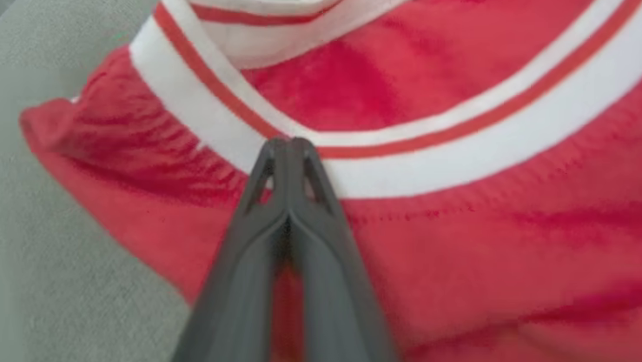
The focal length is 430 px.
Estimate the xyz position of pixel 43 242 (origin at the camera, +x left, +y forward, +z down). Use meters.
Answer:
(0.107, 0.160, 0.024)

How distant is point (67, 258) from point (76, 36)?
0.421 feet

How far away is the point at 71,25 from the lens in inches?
8.75

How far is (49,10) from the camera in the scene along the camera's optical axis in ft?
0.788

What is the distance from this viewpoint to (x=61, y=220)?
0.532 feet

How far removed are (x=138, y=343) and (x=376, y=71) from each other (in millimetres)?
109

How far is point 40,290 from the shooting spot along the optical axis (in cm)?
15.1

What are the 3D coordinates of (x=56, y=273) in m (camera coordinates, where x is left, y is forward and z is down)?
(0.096, 0.152, 0.034)

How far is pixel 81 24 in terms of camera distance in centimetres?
21.9

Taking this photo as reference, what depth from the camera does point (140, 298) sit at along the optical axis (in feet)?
0.453

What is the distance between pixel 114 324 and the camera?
0.137 m

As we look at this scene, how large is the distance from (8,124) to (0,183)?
0.112 ft

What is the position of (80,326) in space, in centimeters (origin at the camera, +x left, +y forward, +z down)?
(7.9, 14.0, 4.8)

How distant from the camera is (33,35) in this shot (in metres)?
0.230

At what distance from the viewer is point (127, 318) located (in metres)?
0.137
